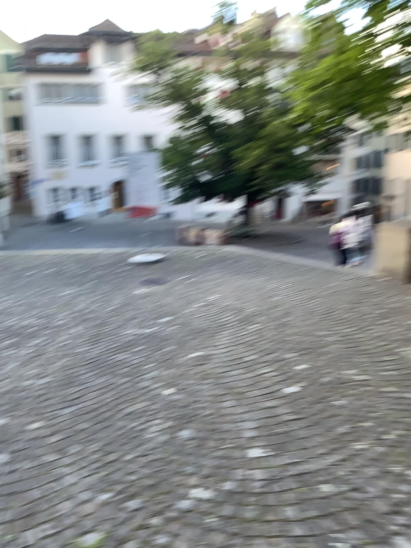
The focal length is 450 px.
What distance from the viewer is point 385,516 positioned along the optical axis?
185cm

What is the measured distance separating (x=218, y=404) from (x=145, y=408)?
0.47 metres

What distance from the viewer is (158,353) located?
4012 mm

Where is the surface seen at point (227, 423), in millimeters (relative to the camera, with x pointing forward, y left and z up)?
(2670, -131, -917)

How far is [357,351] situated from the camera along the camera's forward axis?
393 centimetres

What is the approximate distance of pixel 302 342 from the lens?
4191mm

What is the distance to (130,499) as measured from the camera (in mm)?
1987

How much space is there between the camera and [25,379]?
11.5 ft

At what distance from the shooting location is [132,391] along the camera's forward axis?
320cm

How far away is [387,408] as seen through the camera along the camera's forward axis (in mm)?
2820

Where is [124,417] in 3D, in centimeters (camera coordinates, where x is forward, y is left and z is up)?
(281, 50, -92)

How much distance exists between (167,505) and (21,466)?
2.76ft

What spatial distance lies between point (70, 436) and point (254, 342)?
2.08m

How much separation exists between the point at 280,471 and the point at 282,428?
17.2 inches

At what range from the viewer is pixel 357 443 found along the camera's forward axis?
2410mm

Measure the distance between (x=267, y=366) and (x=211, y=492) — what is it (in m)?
1.69

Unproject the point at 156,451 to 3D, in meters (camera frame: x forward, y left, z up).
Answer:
(2.38, 0.25, -0.96)
